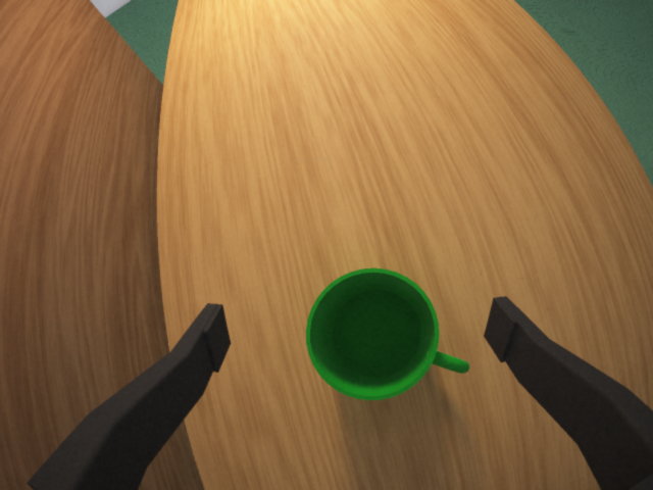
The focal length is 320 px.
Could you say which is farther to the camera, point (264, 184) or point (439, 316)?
point (264, 184)

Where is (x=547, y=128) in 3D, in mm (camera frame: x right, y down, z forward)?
(280, -148, 313)

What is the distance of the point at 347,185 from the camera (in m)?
0.341

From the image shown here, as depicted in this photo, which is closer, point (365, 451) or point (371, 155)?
point (365, 451)

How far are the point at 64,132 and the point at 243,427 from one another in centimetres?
65.5

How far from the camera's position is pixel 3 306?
0.281 meters

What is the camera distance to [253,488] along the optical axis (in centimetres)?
26.7

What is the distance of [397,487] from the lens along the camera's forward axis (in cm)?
24.4

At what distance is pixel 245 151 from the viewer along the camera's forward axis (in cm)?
38.1

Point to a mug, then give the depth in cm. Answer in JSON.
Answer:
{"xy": [374, 335], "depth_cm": 28.9}

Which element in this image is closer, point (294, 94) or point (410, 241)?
point (410, 241)

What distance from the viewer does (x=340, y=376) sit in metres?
0.229

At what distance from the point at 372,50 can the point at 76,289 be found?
0.638 m

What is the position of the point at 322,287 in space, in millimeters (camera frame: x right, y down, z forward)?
(-4, 43, 315)

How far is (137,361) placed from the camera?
1.792ft

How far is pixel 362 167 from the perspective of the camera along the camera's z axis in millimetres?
343

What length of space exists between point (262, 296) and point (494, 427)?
0.903 feet

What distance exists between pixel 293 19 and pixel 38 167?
53.5 centimetres
